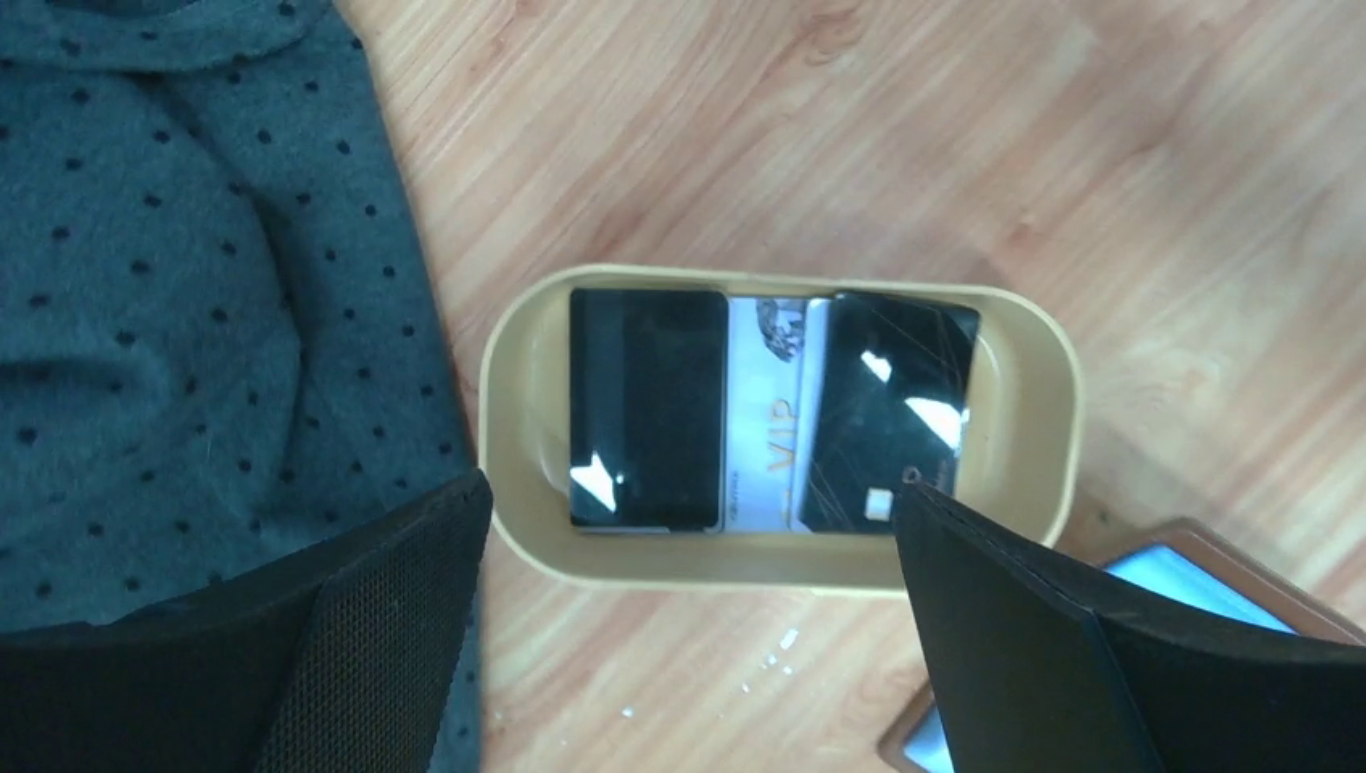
the thin card located at 765,321 breadth:
0.026 m
the thin card located at 765,321 measured length:
0.085 m
viewer distance to the tan tray located at 1022,438:
0.247 m
